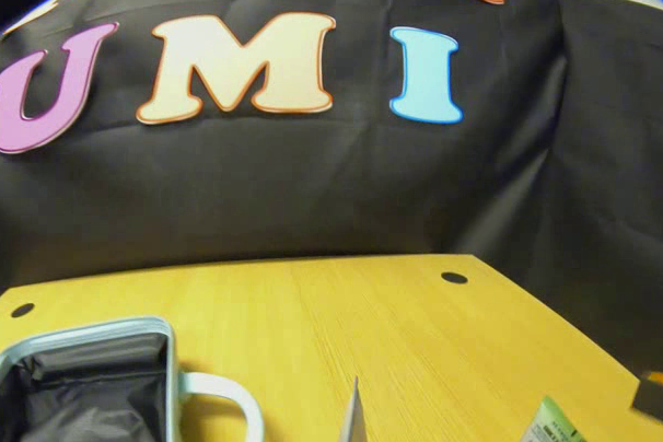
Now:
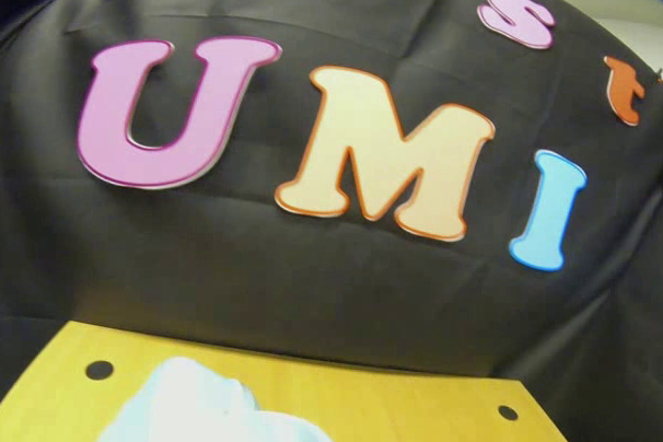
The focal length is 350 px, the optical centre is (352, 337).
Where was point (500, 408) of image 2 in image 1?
[444, 275]
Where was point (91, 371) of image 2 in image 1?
[15, 313]
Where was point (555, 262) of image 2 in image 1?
[451, 114]
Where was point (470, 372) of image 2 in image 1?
[407, 249]
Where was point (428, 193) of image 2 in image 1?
[279, 77]
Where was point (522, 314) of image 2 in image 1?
[438, 175]
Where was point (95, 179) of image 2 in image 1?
[3, 155]
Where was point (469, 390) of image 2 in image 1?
[405, 264]
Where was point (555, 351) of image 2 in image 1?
[507, 220]
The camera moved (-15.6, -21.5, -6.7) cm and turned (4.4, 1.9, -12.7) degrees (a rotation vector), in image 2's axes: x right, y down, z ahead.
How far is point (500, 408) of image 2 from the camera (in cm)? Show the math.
Same point in image 1: (444, 275)
Lens distortion: too large to triangulate
Depth by eye ~ 70.5 cm
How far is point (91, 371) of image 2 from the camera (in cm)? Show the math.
Same point in image 1: (15, 313)
Lens distortion: too large to triangulate
Depth by eye ~ 47.3 cm
